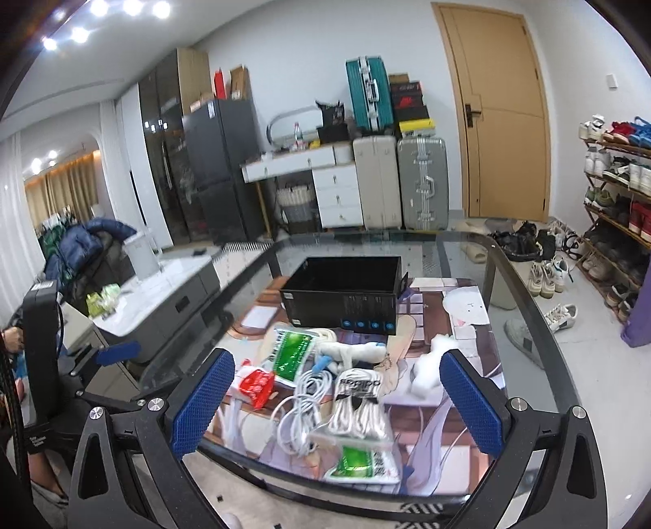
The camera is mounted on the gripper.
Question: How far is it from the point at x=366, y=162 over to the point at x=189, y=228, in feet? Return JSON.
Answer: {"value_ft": 6.9}

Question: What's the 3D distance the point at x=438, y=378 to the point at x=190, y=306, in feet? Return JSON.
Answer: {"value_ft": 3.2}

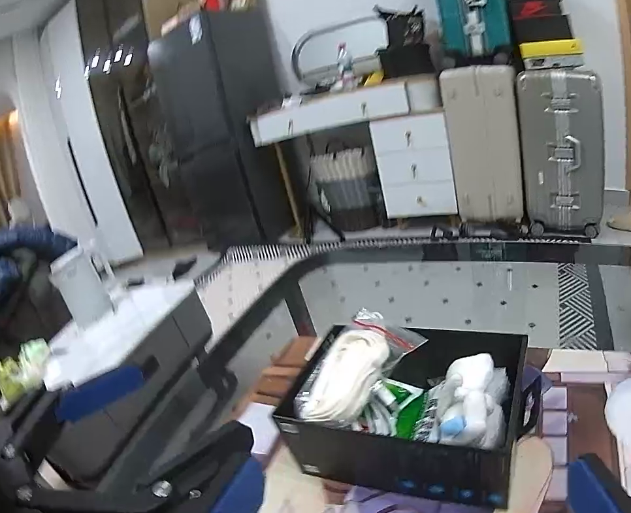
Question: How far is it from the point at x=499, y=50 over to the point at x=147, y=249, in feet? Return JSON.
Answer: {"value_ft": 9.0}

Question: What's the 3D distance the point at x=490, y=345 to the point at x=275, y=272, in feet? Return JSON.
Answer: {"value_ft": 5.5}

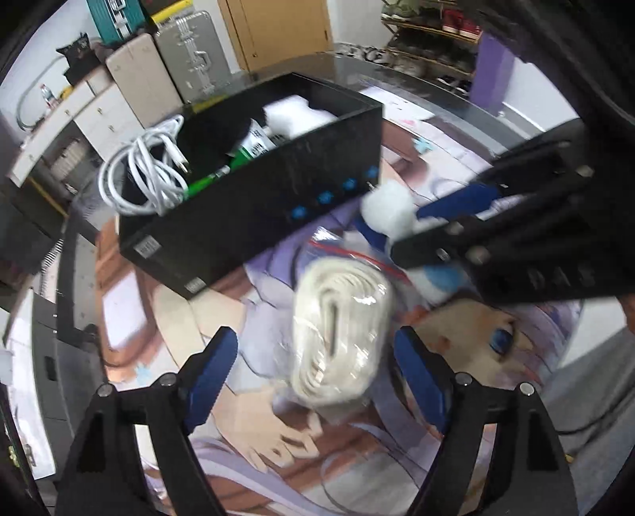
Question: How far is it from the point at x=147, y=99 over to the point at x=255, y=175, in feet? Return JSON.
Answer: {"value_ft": 5.2}

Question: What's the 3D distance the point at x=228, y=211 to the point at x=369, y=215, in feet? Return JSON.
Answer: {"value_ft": 0.3}

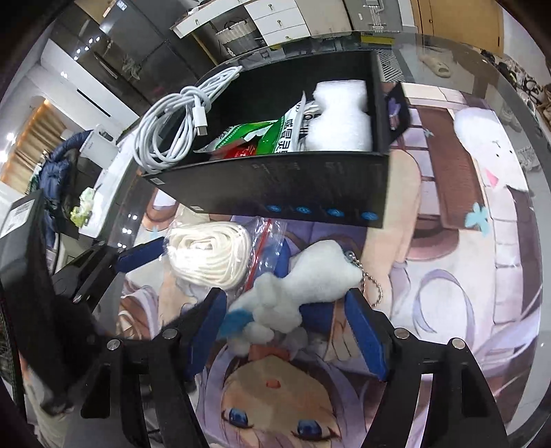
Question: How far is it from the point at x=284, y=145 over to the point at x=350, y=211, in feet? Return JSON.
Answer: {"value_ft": 0.2}

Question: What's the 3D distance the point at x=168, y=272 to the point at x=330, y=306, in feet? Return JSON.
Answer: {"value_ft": 0.5}

